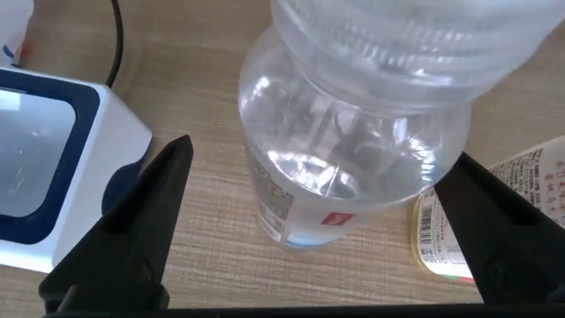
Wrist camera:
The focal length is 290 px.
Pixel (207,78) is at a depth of 26.1 centimetres.
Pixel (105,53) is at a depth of 26.2 centimetres.
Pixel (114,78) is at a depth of 24.4 centimetres.
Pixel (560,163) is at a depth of 10.1 centimetres.
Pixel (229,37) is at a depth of 28.2 centimetres.
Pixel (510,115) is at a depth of 25.9 centimetres.
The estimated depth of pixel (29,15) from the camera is 22.8 centimetres.
